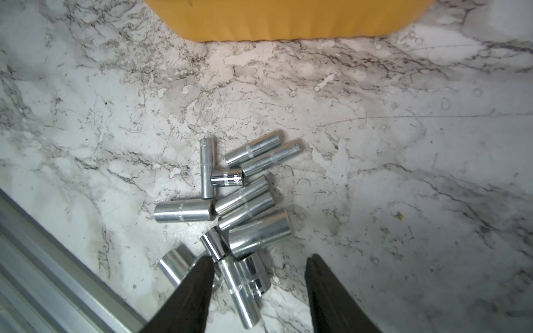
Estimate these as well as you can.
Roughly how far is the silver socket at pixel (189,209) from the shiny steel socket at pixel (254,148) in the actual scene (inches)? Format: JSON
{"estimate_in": 2.7}

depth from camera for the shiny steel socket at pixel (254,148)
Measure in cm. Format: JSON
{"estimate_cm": 15.1}

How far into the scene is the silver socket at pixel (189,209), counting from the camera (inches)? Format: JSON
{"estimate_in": 5.8}

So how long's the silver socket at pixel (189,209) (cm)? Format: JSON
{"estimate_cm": 4.8}

